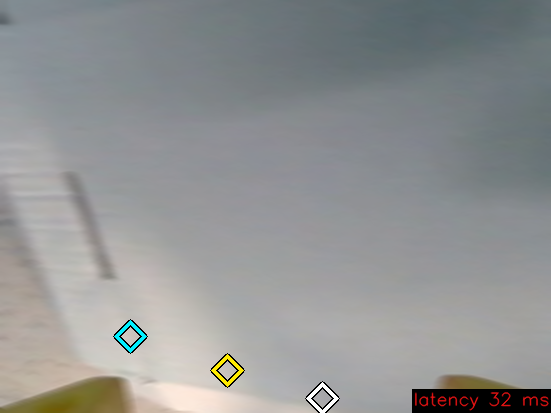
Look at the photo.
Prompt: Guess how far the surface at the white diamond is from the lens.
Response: around 197 millimeters

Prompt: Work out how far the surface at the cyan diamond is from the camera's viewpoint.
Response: around 209 millimeters

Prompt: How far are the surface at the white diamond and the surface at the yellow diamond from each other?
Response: around 36 millimeters

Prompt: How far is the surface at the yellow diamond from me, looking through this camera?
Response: around 203 millimeters

